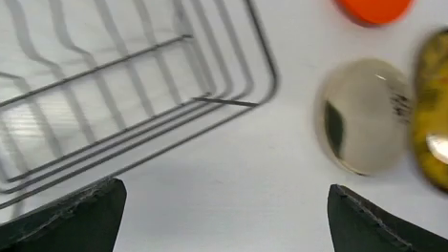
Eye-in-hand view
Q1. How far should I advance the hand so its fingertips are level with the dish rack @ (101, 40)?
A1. 22.8 centimetres

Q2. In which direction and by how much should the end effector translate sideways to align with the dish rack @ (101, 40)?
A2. left: 12.9 centimetres

